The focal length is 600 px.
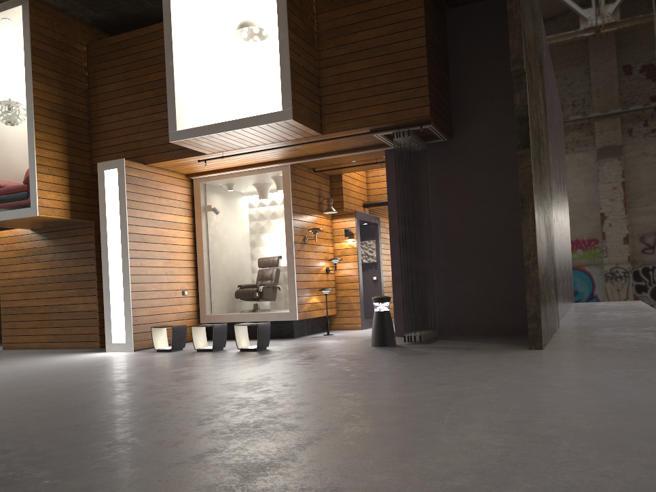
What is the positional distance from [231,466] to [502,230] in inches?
278

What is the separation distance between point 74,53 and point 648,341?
389 inches

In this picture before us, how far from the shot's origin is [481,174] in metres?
9.23

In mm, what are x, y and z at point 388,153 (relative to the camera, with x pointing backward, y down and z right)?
(-9853, -1505, 985)

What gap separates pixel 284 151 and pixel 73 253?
4285 millimetres

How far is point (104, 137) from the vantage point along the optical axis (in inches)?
413

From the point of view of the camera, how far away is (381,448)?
303 cm

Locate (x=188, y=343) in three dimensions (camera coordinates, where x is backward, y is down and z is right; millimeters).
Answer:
(-10638, 1731, -2489)

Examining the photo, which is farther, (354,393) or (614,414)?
(354,393)

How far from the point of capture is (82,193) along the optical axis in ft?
33.9

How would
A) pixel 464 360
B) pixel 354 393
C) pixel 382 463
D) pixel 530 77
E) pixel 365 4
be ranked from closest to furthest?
pixel 382 463 → pixel 354 393 → pixel 464 360 → pixel 530 77 → pixel 365 4

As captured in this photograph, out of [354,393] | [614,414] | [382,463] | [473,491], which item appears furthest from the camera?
[354,393]

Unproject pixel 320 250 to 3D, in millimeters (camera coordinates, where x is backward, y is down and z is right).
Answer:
(-11319, 92, -147)

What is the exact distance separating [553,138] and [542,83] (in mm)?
3110

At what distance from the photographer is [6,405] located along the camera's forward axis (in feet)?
16.2

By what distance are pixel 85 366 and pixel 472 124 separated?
6.54m

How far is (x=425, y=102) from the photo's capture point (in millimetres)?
8184

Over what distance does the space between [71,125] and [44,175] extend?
3.67 ft

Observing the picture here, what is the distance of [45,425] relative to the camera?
4031 millimetres

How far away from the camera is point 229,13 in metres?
10.3

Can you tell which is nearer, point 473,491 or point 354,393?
point 473,491

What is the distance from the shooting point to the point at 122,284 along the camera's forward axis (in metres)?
9.58

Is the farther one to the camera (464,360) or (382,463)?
(464,360)
